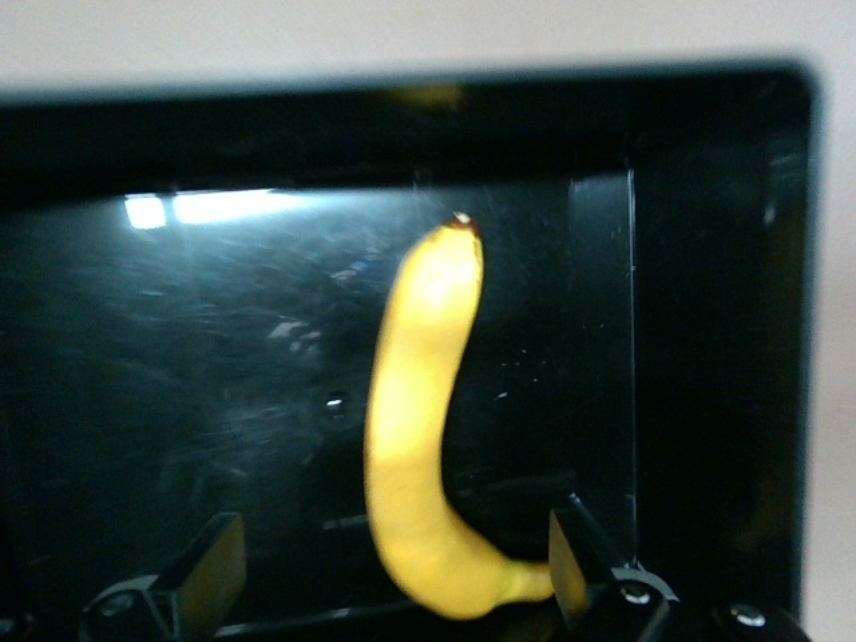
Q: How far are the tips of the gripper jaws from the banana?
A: About 7.9 centimetres
